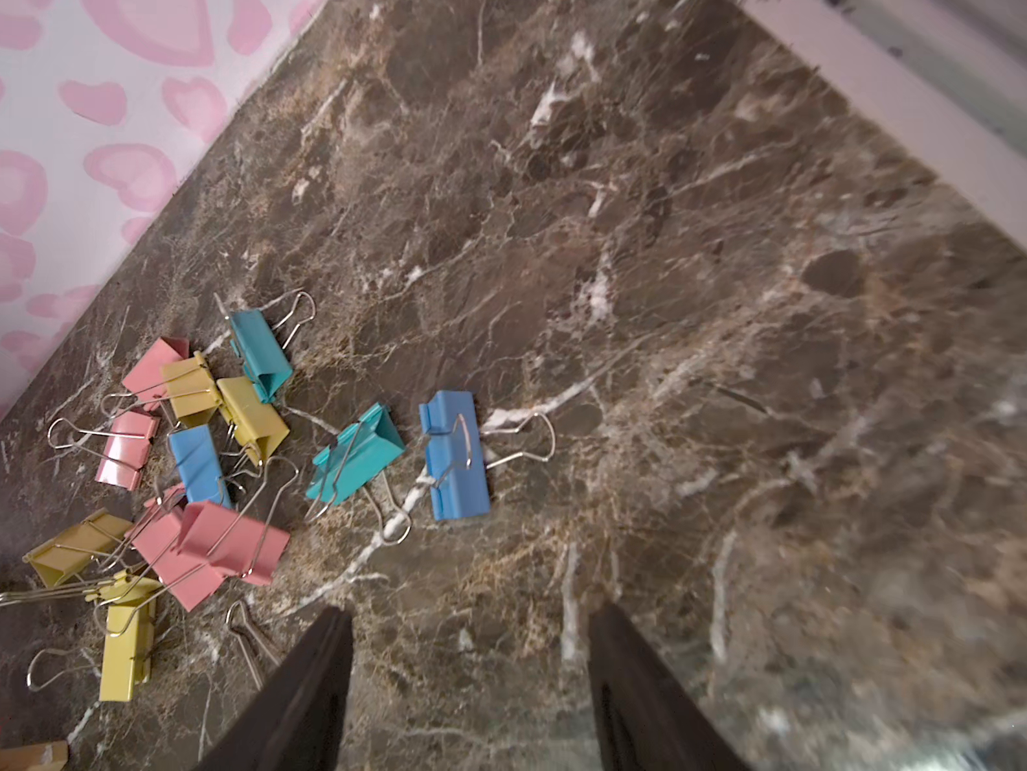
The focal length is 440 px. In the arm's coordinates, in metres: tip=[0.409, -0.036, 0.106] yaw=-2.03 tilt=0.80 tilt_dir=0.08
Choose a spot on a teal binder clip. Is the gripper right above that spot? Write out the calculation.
Teal binder clip: at (366, 451)
Where the gripper would land: (572, 563)
Gap right in the picture ≈ -0.091 m
Gap up in the picture ≈ 0.042 m
Picture right, in the arm's axes = (cos(yaw), sin(yaw)) = (cos(-2.03), sin(-2.03)) = (-0.443, -0.896)
Picture up, in the arm's axes = (-sin(yaw), cos(yaw)) = (0.896, -0.443)
Move = gap right × picture right + gap up × picture up = -0.091 × (-0.443, -0.896) + 0.042 × (0.896, -0.443) = (0.078, 0.063) m
New position = tip + move = (0.409, -0.036) + (0.078, 0.063) = (0.487, 0.027) m
Length of the move = √(0.078² + 0.063²) = 0.100 m
Lined up (within 0.02 m)? 0.100 ≥ 0.02, so no
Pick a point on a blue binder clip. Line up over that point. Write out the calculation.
Blue binder clip: at (193, 448)
Where the gripper would land: (572, 563)
Gap right in the picture ≈ -0.211 m
Gap up in the picture ≈ 0.045 m
Picture right, in the arm's axes = (cos(yaw), sin(yaw)) = (cos(-2.03), sin(-2.03)) = (-0.443, -0.896)
Picture up, in the arm's axes = (-sin(yaw), cos(yaw)) = (0.896, -0.443)
Move = gap right × picture right + gap up × picture up = -0.211 × (-0.443, -0.896) + 0.045 × (0.896, -0.443) = (0.134, 0.169) m
New position = tip + move = (0.409, -0.036) + (0.134, 0.169) = (0.543, 0.133) m
Length of the move = √(0.134² + 0.169²) = 0.216 m
Lined up to begin with (within 0.02 m)? 0.216 ≥ 0.02, so no
